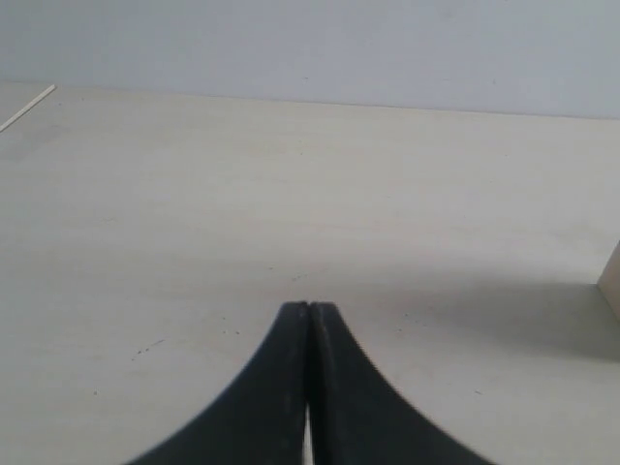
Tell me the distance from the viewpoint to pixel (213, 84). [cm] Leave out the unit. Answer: 64.9
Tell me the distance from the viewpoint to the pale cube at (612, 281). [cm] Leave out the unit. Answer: 37.6
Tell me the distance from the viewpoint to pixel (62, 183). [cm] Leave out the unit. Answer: 47.4
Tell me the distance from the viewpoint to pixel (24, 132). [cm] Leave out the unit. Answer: 55.7
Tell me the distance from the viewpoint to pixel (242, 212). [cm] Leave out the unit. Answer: 44.7
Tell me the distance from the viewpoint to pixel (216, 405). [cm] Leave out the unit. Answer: 7.3
